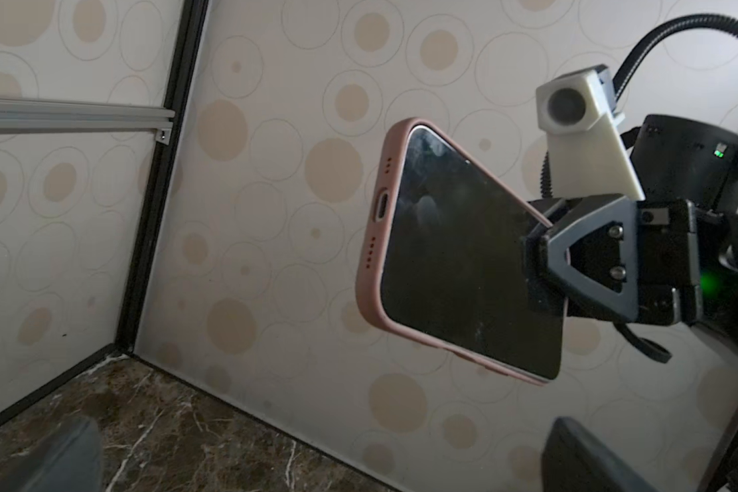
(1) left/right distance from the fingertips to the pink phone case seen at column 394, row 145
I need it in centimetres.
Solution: 2.7 centimetres right
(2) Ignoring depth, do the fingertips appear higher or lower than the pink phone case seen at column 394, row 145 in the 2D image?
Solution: Lower
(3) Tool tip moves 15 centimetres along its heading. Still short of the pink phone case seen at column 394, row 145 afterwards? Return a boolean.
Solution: False
